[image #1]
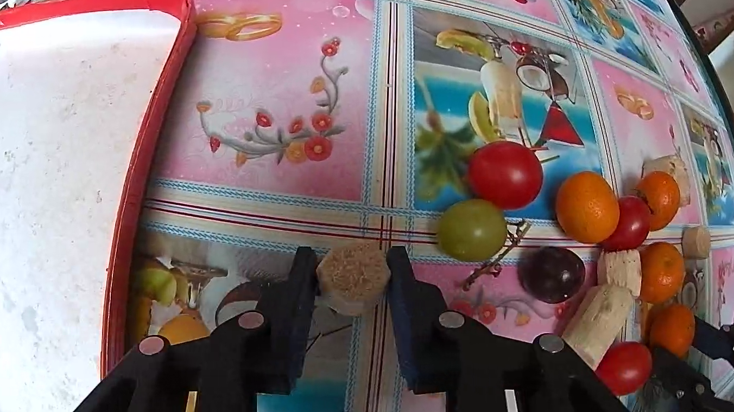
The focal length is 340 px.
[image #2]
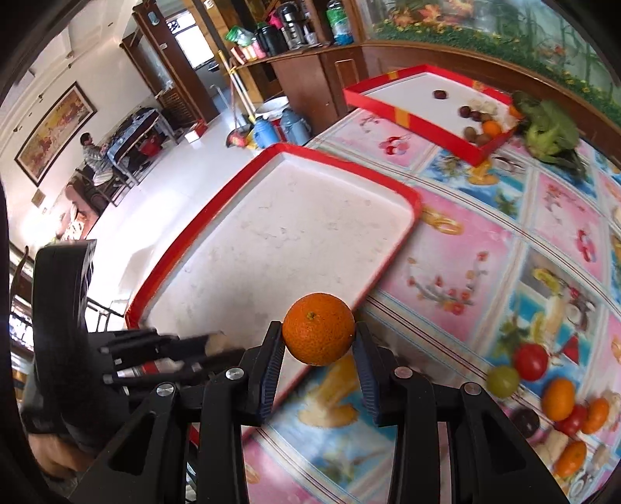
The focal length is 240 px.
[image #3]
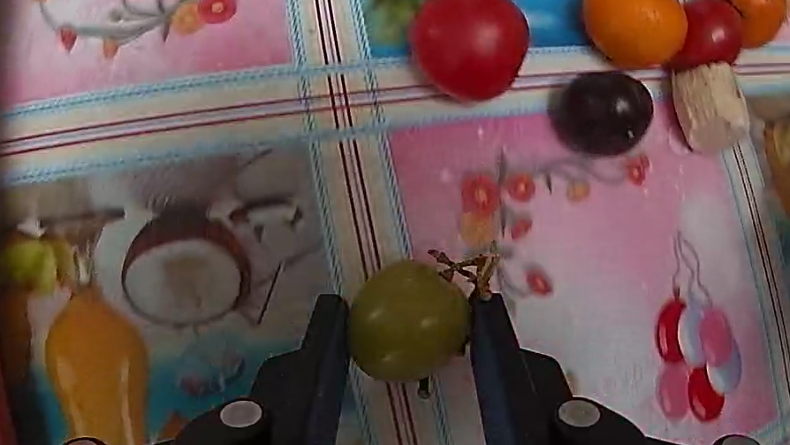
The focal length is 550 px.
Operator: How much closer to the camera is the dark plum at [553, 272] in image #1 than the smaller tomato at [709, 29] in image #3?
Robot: 0.049 m.
